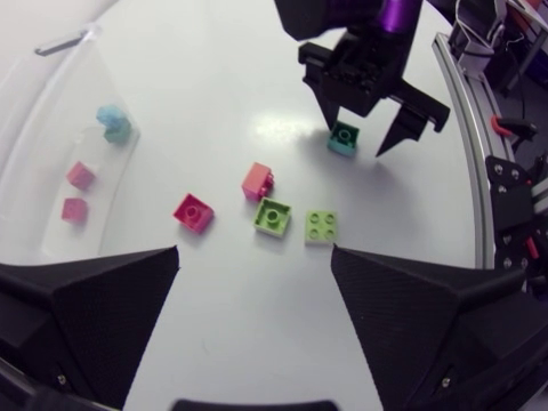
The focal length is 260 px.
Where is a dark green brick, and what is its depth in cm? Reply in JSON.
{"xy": [344, 138], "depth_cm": 29.2}
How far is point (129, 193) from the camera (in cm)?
31.4
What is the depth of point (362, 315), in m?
0.07
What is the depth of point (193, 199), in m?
0.28
